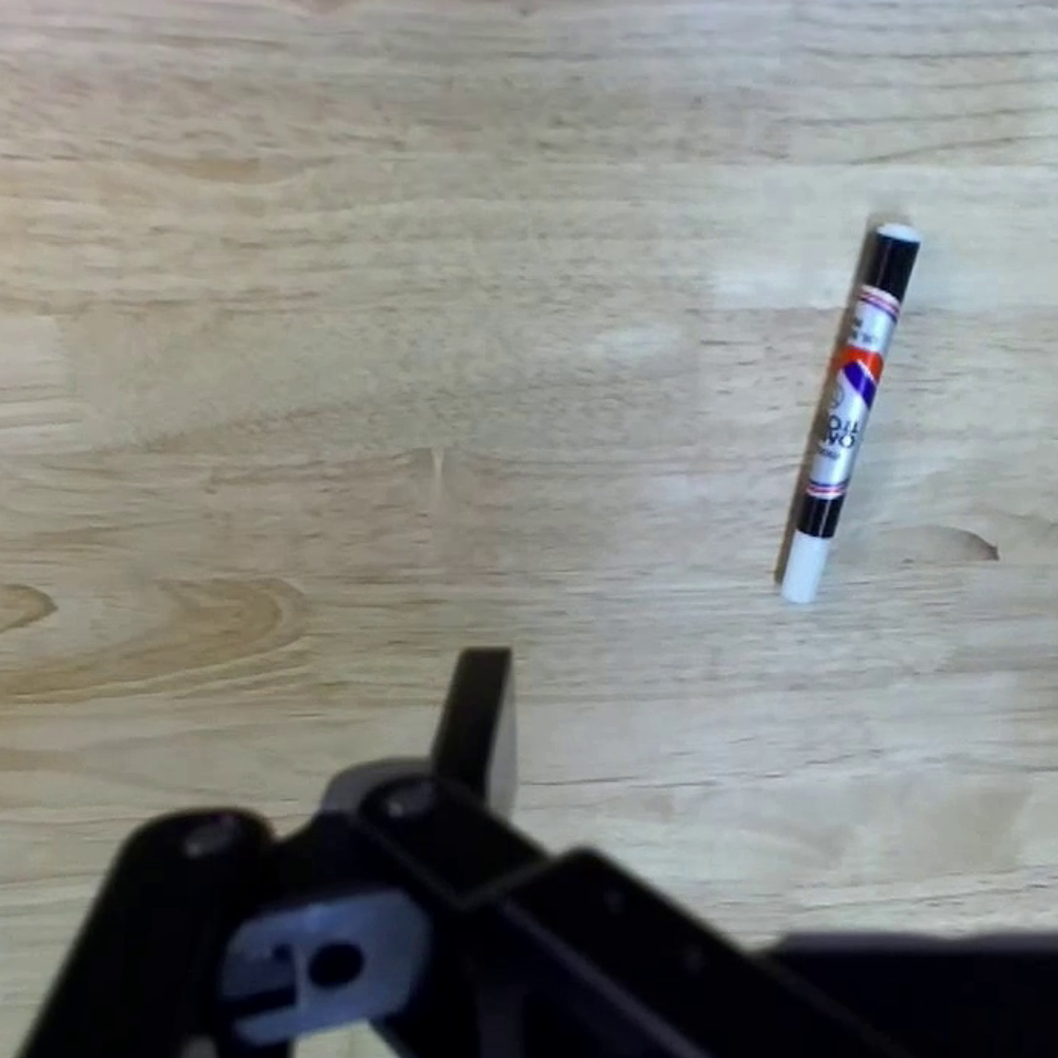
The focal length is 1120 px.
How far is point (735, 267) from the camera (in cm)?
40.7
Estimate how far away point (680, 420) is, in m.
0.426
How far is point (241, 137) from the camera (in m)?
0.379
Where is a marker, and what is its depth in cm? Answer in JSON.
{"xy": [850, 405], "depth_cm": 41.5}
